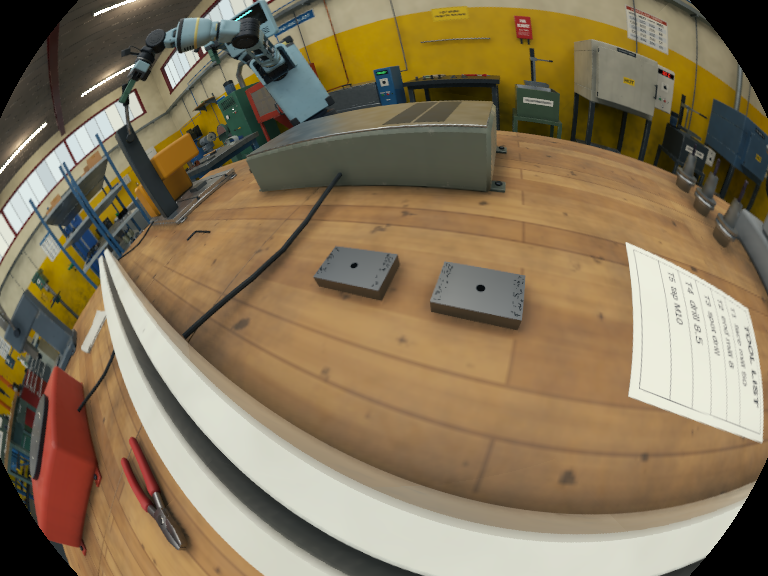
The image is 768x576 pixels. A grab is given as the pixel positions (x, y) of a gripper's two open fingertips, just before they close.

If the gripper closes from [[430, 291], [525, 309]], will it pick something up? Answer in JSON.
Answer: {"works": true}

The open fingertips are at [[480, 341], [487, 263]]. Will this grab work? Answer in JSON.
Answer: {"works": true}

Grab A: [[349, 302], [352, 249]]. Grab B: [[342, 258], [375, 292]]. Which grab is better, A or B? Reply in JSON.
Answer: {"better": "A", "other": "too_narrow"}

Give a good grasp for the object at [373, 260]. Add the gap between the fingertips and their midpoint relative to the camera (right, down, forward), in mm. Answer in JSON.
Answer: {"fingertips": [[339, 303], [369, 248]], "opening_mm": 81, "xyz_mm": [-31, -16, 274]}

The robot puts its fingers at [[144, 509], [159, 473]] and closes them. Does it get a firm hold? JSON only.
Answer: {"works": true}

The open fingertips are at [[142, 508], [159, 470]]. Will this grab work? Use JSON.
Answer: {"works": true}

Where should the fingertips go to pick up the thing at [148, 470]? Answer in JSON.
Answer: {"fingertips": [[143, 514], [163, 469]]}

